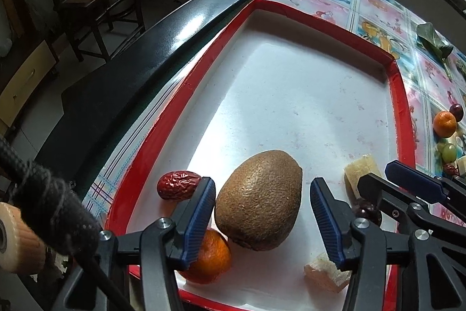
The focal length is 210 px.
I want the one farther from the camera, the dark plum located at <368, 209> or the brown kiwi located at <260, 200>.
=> the dark plum
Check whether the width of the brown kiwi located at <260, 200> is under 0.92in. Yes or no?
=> no
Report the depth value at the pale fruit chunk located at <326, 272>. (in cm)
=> 9.9cm
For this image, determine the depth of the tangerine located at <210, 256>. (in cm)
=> 9.5cm
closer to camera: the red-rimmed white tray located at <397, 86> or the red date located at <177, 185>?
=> the red date
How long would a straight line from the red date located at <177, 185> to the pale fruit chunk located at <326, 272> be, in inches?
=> 4.1in
